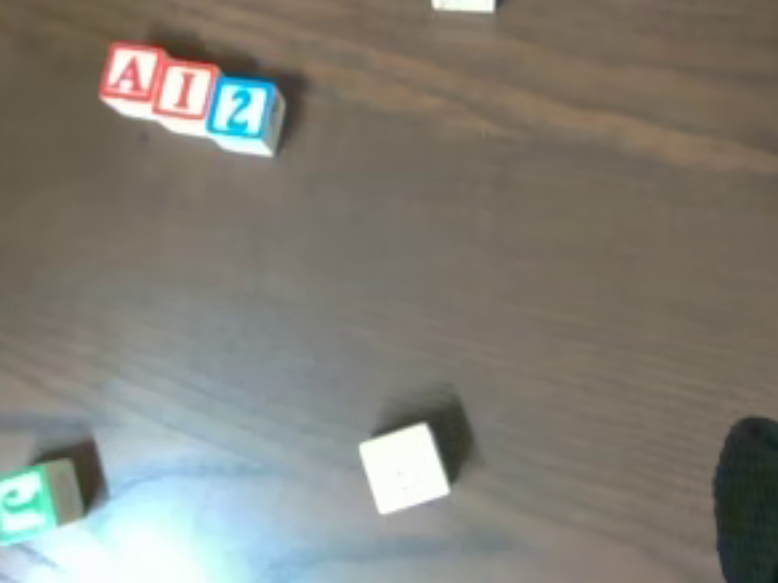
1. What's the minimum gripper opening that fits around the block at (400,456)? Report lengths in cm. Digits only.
3.3
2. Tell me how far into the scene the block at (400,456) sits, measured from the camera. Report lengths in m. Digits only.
0.364
